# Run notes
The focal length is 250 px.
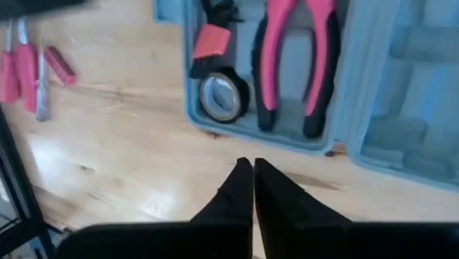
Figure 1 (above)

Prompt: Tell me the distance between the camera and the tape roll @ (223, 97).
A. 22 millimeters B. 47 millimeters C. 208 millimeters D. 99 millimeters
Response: C. 208 millimeters

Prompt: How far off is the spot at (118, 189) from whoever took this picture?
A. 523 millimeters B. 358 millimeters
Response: B. 358 millimeters

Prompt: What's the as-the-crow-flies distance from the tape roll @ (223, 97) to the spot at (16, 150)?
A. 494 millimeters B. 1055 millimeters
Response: A. 494 millimeters

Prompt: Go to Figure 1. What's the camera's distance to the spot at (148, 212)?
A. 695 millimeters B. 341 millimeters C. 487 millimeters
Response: B. 341 millimeters

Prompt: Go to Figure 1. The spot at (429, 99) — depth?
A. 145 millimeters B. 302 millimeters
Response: A. 145 millimeters

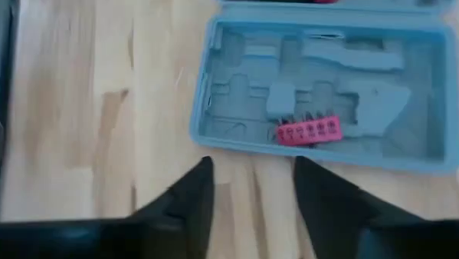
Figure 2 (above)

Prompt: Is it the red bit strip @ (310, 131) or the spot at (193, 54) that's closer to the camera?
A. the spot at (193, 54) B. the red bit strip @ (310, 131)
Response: B. the red bit strip @ (310, 131)

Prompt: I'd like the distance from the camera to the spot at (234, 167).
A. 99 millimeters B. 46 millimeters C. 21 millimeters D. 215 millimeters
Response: D. 215 millimeters

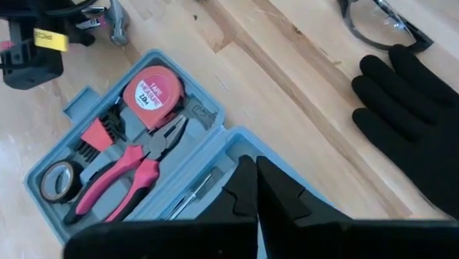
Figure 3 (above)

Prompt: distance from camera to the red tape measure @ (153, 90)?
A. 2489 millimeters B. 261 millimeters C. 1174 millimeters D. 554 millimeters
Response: B. 261 millimeters

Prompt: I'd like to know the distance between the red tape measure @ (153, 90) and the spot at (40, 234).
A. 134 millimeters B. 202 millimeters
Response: B. 202 millimeters

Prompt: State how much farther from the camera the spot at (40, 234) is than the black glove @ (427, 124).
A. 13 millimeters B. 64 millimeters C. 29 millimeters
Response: B. 64 millimeters

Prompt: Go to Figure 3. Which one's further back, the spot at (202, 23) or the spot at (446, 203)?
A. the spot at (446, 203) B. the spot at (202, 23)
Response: B. the spot at (202, 23)

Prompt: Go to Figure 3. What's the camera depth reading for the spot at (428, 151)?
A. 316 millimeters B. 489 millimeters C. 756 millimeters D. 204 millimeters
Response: D. 204 millimeters

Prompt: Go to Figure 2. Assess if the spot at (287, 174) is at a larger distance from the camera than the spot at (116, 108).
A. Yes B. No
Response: B. No

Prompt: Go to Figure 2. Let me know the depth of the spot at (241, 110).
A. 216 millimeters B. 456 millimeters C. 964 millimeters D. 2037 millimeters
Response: A. 216 millimeters

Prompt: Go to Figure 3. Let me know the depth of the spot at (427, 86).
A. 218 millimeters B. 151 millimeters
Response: A. 218 millimeters

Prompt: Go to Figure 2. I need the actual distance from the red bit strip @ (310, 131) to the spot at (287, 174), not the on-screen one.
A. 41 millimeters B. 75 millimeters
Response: A. 41 millimeters

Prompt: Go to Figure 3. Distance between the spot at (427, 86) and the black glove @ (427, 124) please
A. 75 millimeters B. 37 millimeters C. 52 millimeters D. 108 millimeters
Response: B. 37 millimeters

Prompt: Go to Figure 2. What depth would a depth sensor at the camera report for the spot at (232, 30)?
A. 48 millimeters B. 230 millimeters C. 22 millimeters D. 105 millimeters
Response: B. 230 millimeters

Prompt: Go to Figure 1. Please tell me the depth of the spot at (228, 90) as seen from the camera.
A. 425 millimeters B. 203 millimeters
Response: B. 203 millimeters

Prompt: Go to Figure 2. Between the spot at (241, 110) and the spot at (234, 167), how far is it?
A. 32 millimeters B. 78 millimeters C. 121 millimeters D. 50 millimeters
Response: D. 50 millimeters

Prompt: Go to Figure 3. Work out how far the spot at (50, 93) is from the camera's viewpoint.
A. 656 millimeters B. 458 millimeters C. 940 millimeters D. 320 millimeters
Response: D. 320 millimeters

